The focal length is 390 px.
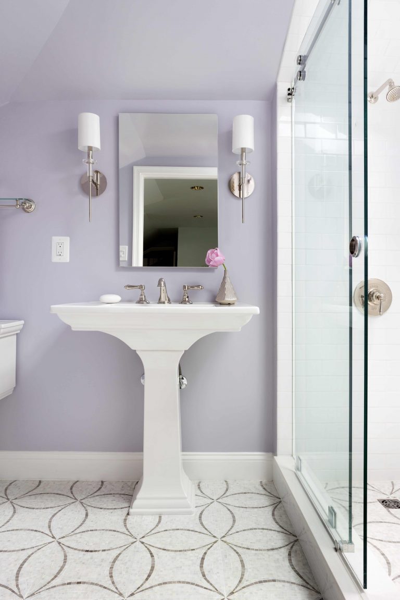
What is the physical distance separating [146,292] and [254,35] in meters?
1.27

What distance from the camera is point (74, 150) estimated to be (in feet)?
6.48

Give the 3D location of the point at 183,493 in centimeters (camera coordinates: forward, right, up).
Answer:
(166, -7, -81)

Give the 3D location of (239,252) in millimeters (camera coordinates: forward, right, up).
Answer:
(1978, 200, 238)

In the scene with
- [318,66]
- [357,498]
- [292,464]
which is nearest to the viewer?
[357,498]

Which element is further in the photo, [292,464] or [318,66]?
[292,464]

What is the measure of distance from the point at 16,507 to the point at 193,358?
100cm

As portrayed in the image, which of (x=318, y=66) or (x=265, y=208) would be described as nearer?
(x=318, y=66)

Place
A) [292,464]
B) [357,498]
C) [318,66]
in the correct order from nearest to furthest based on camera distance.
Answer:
[357,498] → [318,66] → [292,464]

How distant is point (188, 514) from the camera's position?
5.32ft

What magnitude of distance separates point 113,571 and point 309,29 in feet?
6.85

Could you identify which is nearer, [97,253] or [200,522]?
[200,522]

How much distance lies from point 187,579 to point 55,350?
120 cm

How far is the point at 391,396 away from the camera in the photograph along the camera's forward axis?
1912mm

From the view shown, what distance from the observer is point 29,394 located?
199cm

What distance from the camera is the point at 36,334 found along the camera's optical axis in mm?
1988

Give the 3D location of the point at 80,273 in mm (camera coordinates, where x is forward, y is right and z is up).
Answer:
(1976, -596, 131)

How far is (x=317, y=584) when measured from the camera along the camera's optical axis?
1.22 metres

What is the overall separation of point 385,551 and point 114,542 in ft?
3.10

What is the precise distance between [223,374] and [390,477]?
94cm

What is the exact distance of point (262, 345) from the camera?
6.52 ft

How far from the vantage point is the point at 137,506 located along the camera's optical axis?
1632mm

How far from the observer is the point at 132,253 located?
1.95 meters
